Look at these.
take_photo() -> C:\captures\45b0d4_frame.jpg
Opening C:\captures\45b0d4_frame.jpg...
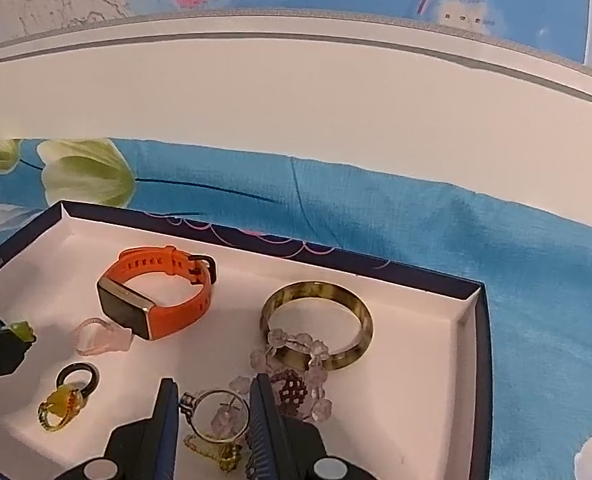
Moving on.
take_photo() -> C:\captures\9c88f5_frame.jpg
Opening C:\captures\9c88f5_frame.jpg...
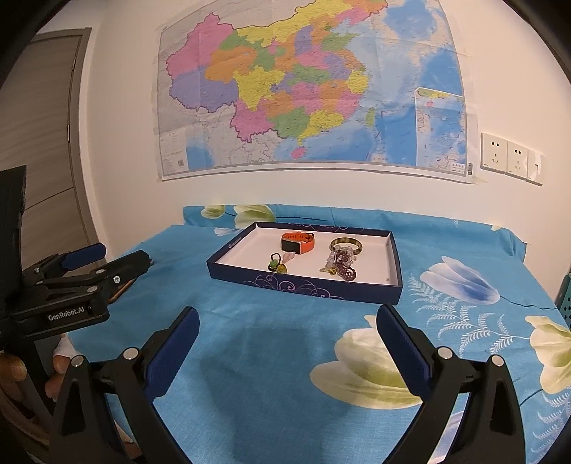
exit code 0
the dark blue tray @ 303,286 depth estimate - 11.6 in.
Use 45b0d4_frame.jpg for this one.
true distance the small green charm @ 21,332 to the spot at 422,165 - 10.8 in.
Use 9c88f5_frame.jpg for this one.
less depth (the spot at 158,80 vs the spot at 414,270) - The spot at 414,270.
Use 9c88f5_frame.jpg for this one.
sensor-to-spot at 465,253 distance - 13.8 in.
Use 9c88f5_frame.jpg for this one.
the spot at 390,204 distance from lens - 18.4 in.
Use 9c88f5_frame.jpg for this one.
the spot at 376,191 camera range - 18.4 in.
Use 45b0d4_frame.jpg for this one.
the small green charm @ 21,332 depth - 5.6 in.
